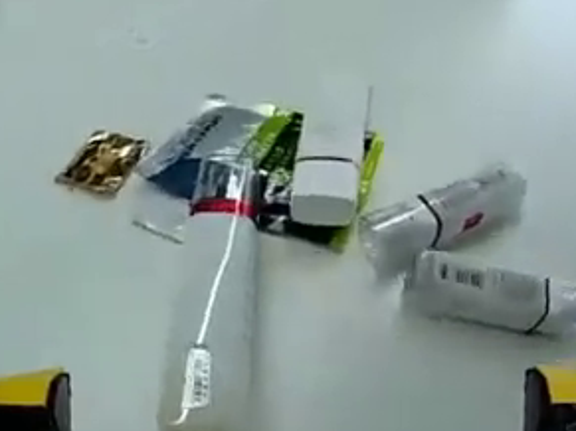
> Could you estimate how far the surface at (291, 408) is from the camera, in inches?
Close to 7.9 inches.
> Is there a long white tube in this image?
Yep
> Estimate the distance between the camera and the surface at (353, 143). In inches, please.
About 10.9 inches.
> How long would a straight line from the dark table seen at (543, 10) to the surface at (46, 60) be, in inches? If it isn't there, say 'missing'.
missing
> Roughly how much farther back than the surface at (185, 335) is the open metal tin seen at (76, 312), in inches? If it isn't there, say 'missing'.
missing
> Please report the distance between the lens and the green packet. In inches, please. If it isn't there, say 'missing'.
It's 12.7 inches away.
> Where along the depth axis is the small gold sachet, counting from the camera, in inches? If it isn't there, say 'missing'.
About 12.4 inches.
